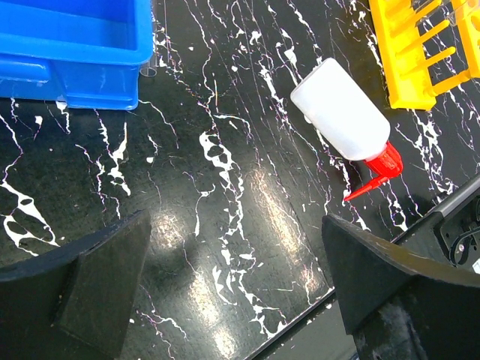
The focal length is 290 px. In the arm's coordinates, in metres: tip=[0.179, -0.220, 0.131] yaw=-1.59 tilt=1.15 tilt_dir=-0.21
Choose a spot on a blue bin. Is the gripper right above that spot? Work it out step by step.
Blue bin: at (77, 52)
Where the gripper would land: (184, 235)
Gap right in the image ≈ -0.088 m
Gap up in the image ≈ 0.098 m
Image right, in the arm's axes = (cos(yaw), sin(yaw)) = (cos(-1.59), sin(-1.59)) = (-0.019, -1.000)
Image up, in the arm's axes = (-sin(yaw), cos(yaw)) = (1.000, -0.019)
Move = gap right · image right + gap up · image up = -0.088 · (-0.019, -1.000) + 0.098 · (1.000, -0.019) = (0.100, 0.086) m
New position = tip + move = (0.179, -0.220) + (0.100, 0.086) = (0.279, -0.134) m
Length of the move = √(0.100² + 0.086²) = 0.132 m
Lined up (within 0.02 m)? 0.132 ≥ 0.02, so no
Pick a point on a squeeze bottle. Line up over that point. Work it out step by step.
Squeeze bottle: at (328, 97)
Where the gripper would land: (184, 235)
Gap right in the image ≈ 0.125 m
Gap up in the image ≈ 0.136 m
Image right, in the arm's axes = (cos(yaw), sin(yaw)) = (cos(-1.59), sin(-1.59)) = (-0.019, -1.000)
Image up, in the arm's axes = (-sin(yaw), cos(yaw)) = (1.000, -0.019)
Move = gap right · image right + gap up · image up = 0.125 · (-0.019, -1.000) + 0.136 · (1.000, -0.019) = (0.134, -0.128) m
New position = tip + move = (0.179, -0.220) + (0.134, -0.128) = (0.313, -0.348) m
Length of the move = √(0.134² + (-0.128)²) = 0.185 m
Lined up before moving (within 0.02 m)? 0.185 ≥ 0.02, so no
